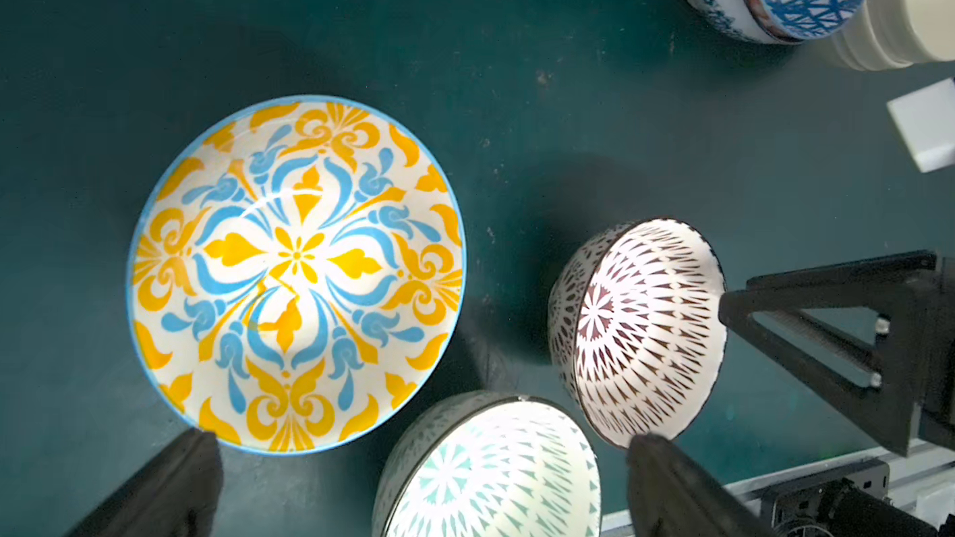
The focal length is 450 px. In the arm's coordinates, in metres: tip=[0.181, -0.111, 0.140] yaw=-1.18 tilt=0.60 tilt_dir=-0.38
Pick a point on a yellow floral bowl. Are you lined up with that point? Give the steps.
Yellow floral bowl: pixel (298, 274)
Going straight down, the gripper lands at: (310, 310)
Offset right in the picture ≈ -0.005 m
Offset up in the picture ≈ 0.015 m
Picture right, in the arm's axes = (cos(yaw), sin(yaw)) = (cos(-1.18), sin(-1.18)) = (0.381, -0.925)
Picture up, in the arm's axes = (-sin(yaw), cos(yaw)) = (0.925, 0.381)
Move = offset right × picture right + offset up × picture up = -0.005 × (0.381, -0.925) + 0.015 × (0.925, 0.381) = (0.012, 0.010) m
Goal = tip + move = (0.181, -0.111) + (0.012, 0.010) = (0.193, -0.101) m
Length of the move = √(0.012² + 0.010²) = 0.016 m
Lined up (within 0.02 m)? 0.016 < 0.02, so yes
